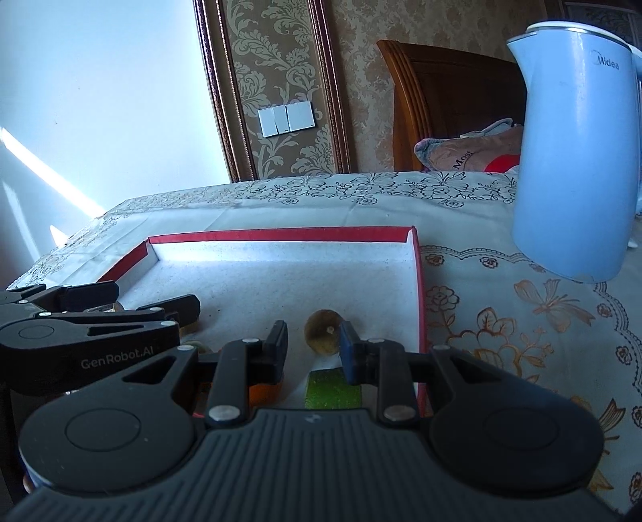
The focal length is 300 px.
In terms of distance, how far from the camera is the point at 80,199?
761 millimetres

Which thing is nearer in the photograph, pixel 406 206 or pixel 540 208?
pixel 540 208

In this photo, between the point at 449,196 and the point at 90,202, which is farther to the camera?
the point at 90,202

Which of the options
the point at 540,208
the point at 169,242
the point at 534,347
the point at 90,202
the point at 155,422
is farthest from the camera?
the point at 90,202

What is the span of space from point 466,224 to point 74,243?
755mm

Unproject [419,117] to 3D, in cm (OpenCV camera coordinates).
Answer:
(39.6, -50.2, 96.8)

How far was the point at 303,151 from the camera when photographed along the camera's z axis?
948mm

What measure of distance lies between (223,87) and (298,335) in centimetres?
81.1

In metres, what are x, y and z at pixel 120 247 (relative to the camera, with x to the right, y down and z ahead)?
(-0.323, -0.010, 0.433)

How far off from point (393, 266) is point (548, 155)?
0.183 metres

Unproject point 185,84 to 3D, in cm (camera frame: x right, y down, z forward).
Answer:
(-38.3, -51.6, 74.3)

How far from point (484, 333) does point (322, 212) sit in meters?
0.268

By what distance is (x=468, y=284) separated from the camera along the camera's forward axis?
22.7 centimetres

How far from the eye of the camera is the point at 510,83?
46.42 inches

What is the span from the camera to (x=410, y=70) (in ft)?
3.026

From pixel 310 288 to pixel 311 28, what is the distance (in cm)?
92.7

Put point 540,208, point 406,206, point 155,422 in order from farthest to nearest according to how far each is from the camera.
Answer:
point 406,206 > point 540,208 > point 155,422

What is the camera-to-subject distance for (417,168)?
1035 millimetres

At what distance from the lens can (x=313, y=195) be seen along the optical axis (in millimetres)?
468

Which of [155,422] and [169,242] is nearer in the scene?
[155,422]

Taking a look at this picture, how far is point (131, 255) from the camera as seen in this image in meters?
0.320

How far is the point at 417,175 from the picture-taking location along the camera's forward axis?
48.4 centimetres

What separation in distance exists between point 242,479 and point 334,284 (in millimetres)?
221
